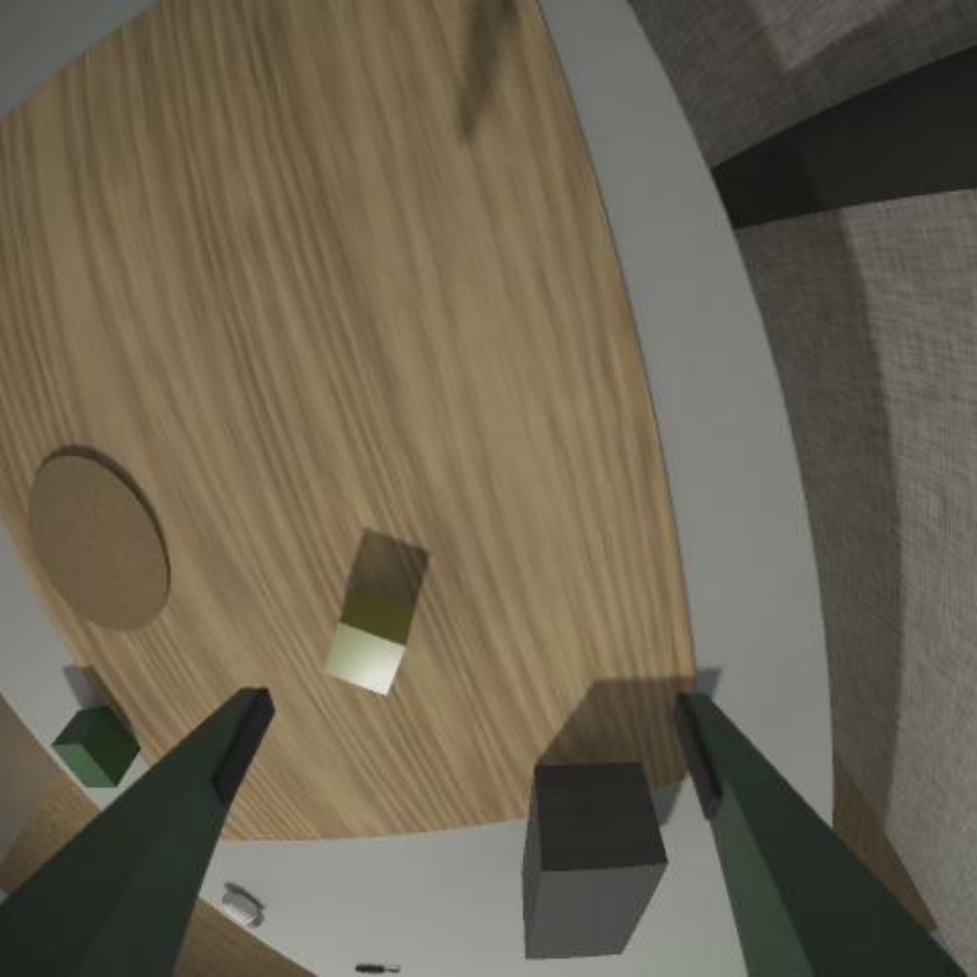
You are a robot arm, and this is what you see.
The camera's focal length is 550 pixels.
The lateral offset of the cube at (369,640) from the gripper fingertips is 4.8 centimeters left.
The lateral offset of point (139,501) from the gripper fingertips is 16.1 centimeters left.
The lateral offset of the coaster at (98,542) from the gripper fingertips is 19.5 centimeters left.
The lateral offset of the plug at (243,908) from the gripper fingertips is 21.7 centimeters left.
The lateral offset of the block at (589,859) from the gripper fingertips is 4.4 centimeters right.
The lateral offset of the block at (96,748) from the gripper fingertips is 24.0 centimeters left.
